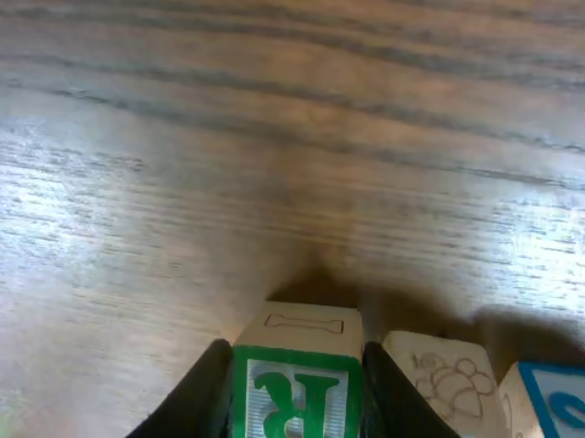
How far from the green block at (297, 399) is pixel (527, 138)?
Roughly 7.3 centimeters.
Please report the distance between the lens and the green block at (297, 399).
8.3 centimeters from the camera.
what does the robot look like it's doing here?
it seems to be picking up or placing a small block in a row with others.
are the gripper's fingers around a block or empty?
around a block
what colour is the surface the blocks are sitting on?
it's brown with darker wood grain streaks.
